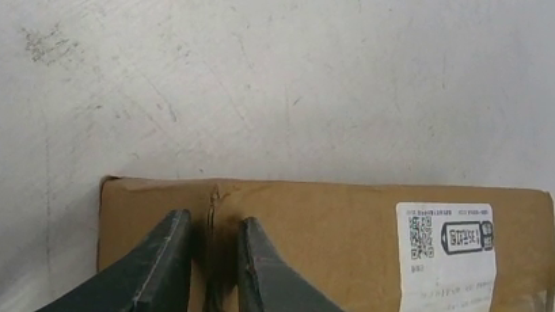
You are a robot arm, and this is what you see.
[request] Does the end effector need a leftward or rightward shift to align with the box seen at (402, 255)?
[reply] Relative to the gripper, the box seen at (402, 255) is on the right.
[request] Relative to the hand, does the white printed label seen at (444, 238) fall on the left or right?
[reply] The white printed label seen at (444, 238) lies to the gripper's right.
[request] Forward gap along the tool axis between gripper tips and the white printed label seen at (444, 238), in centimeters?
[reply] The fingertips would draw even with the white printed label seen at (444, 238) after a forward move of 4.0 cm.
